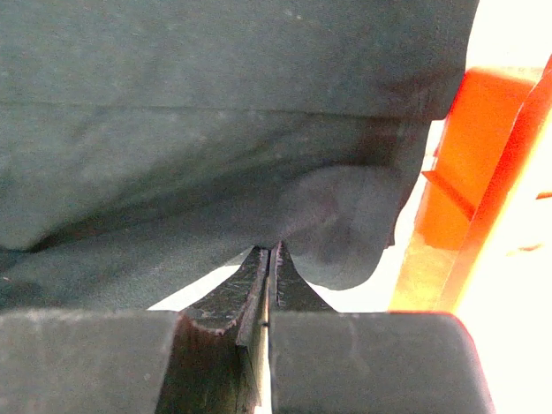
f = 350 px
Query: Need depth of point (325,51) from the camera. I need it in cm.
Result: 16.2cm
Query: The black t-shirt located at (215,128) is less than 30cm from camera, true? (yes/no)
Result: Yes
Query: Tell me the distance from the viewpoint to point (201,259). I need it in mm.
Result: 196mm
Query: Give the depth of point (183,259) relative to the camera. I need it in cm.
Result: 19.6cm
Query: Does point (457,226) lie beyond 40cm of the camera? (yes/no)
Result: No
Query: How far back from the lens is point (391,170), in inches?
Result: 7.8in
